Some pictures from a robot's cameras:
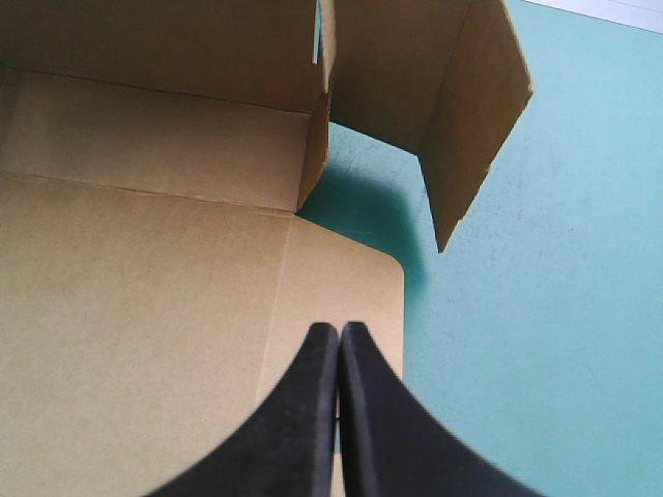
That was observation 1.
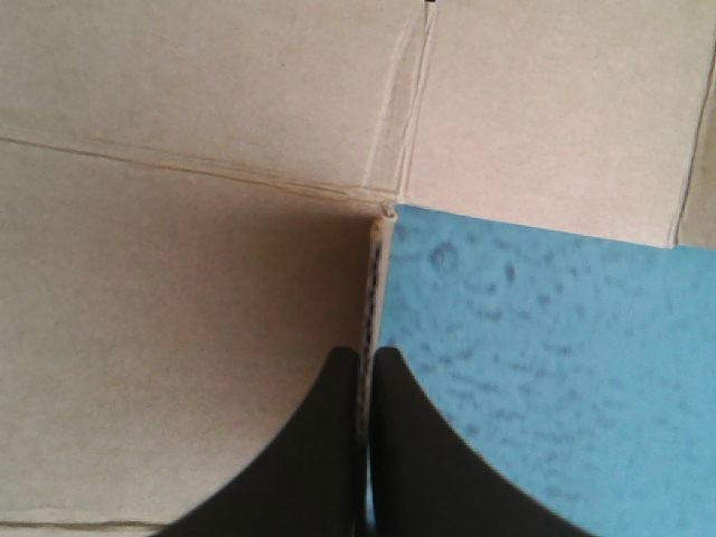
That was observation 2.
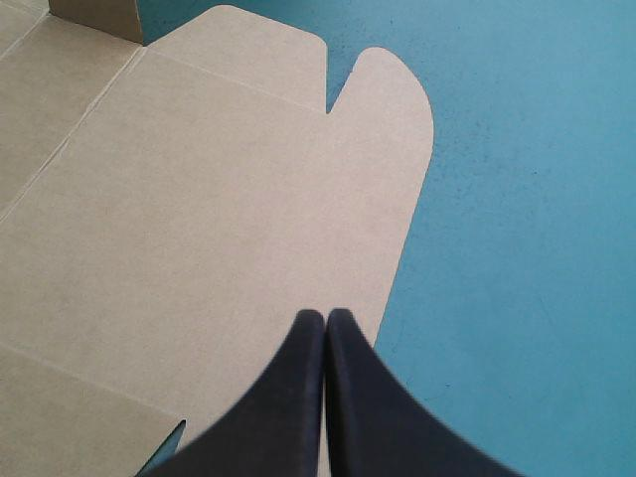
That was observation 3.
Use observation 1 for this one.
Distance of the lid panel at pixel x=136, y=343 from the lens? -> Approximately 13.9 inches.
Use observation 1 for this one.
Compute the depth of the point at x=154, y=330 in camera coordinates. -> Approximately 14.2 inches.
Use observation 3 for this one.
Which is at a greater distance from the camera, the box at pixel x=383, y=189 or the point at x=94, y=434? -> The box at pixel x=383, y=189.
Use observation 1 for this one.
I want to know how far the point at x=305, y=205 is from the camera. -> Approximately 17.6 inches.
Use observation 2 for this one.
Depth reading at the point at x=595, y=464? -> Approximately 8.1 inches.
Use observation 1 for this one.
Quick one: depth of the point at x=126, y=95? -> Approximately 16.6 inches.
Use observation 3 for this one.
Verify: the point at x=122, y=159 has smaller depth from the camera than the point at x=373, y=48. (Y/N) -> Y.
